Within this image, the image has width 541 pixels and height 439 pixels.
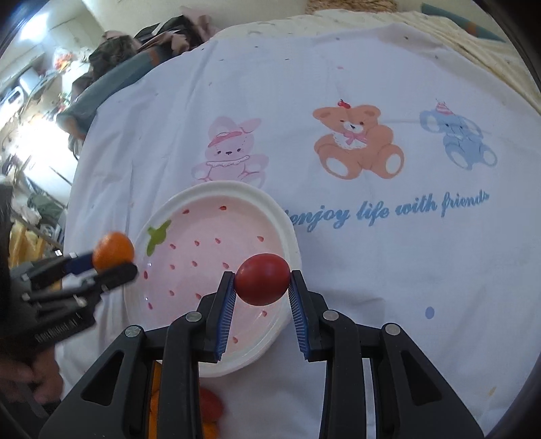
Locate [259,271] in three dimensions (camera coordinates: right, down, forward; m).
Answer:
(-0.001, 0.025, 0.108)

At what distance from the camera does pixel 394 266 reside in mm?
144

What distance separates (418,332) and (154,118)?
0.546 m

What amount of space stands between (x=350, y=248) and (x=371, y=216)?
3.7 cm

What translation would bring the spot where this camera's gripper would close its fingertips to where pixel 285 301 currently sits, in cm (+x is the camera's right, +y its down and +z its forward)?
(1.6, 2.1, 1.8)

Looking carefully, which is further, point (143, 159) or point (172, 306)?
point (143, 159)

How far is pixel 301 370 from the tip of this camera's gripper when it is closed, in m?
0.084

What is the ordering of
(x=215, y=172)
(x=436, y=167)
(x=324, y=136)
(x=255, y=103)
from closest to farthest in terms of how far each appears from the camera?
(x=436, y=167) → (x=324, y=136) → (x=215, y=172) → (x=255, y=103)

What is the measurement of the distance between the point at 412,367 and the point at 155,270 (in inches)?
9.87

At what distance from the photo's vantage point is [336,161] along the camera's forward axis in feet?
0.680

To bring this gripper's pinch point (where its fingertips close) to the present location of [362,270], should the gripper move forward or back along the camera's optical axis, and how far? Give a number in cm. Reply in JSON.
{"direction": "forward", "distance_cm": 2.4}

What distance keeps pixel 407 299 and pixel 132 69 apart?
0.820m

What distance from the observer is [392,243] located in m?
0.154

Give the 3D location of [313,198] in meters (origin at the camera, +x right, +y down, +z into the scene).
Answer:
(0.050, -0.025, 0.197)

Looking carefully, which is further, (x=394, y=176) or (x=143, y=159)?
(x=143, y=159)

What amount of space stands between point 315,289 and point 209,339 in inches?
4.57

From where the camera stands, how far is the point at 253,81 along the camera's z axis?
1.103ft

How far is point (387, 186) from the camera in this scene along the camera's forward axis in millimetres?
177

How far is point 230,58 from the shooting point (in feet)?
1.333

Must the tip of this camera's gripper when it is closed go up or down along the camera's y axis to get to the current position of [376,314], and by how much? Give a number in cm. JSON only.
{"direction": "down", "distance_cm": 3.4}

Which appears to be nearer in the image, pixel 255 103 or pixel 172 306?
pixel 172 306

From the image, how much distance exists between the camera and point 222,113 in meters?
0.312

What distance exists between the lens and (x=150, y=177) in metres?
0.291

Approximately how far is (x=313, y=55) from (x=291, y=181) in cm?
36.9

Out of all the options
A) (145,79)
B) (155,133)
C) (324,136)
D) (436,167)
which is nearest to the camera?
(436,167)

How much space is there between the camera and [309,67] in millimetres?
314

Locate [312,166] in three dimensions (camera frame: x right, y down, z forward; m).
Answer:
(0.054, -0.062, 0.214)
